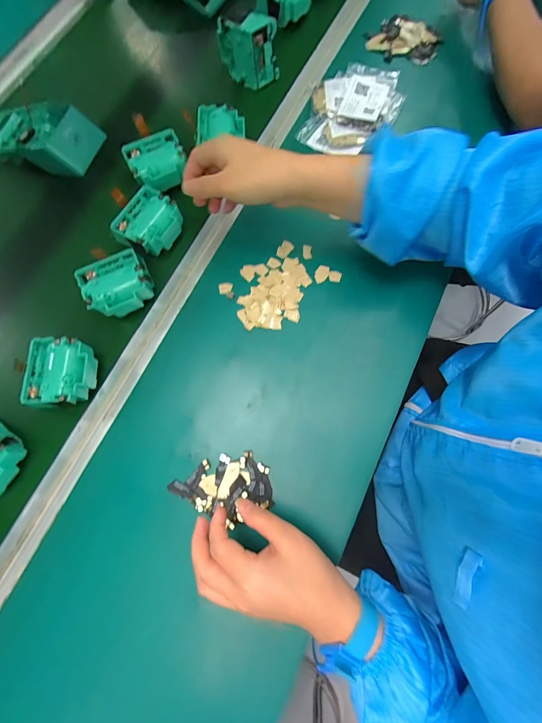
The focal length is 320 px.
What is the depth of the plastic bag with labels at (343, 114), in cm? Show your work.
Endpoints: (310, 99), (404, 99)
Physical span ≈ 13.9 cm
Apparent span = 404 - 310 = 94 px
Distance from the camera = focal length · physical span / apparent span = 320 · 13.9 / 94 = 47.3 cm
